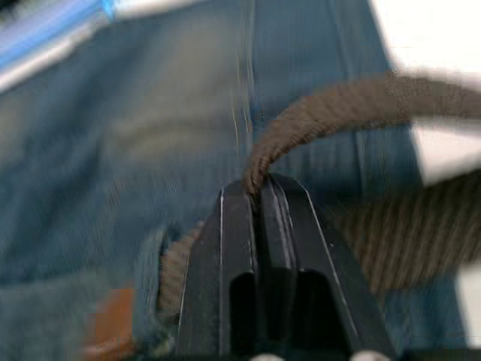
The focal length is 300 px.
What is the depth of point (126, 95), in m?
0.24
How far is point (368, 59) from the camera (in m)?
0.17
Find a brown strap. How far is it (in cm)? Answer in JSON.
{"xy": [331, 113], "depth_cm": 7.5}
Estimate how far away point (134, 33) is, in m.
0.31
